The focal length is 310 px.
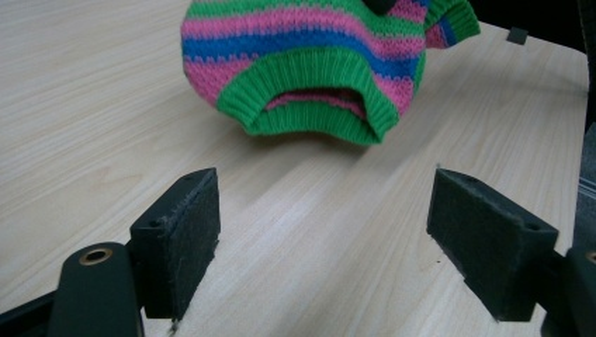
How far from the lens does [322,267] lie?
16.2cm

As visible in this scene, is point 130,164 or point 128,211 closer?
point 128,211

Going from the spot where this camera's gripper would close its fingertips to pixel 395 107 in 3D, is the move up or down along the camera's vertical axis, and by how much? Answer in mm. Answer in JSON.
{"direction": "up", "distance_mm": 47}

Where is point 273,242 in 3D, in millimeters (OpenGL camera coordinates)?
(-14, -41, -170)

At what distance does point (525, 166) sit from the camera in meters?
0.226

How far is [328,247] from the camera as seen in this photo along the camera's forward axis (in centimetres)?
17.0

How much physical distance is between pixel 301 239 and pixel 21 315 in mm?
128

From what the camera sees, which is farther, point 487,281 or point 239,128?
point 239,128

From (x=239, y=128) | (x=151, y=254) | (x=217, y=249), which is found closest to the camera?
(x=151, y=254)

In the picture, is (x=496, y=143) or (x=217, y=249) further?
(x=496, y=143)

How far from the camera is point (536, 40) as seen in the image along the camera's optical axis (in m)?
0.385

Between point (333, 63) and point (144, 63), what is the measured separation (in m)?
0.200

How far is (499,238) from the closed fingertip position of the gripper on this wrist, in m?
0.057

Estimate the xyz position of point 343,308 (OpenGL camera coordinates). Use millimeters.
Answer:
(22, -68, -148)

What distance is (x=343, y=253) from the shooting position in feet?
0.552

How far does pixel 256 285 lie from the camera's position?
0.153 m

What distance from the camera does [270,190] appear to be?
0.194 meters

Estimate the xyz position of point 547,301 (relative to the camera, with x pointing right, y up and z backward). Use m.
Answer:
(0.054, -0.029, -0.065)

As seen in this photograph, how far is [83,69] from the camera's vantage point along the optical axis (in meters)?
0.269

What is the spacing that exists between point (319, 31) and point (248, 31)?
4.1cm

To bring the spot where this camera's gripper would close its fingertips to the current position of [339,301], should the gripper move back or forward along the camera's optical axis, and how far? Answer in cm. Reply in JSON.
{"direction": "forward", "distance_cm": 3.7}

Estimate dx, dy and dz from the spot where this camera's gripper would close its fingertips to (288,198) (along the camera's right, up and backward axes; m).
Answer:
(-0.015, -0.011, -0.078)

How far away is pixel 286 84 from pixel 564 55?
14.91 inches

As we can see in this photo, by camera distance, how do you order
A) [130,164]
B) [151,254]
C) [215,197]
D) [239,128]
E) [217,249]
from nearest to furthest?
[151,254]
[215,197]
[217,249]
[130,164]
[239,128]

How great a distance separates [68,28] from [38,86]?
0.109 metres

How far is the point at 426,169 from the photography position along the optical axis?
0.217 meters

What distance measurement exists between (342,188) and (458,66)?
0.737 feet
